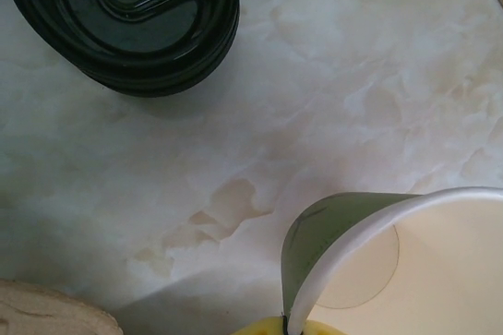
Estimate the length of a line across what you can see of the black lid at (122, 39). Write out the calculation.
Actual size ≈ 7.6 cm
Opposite edges: (44, 39), (233, 39)
Size in pixels = 233 - 44 = 189 px
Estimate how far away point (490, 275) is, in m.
0.124
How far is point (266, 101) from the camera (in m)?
0.203
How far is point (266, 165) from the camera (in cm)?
20.6
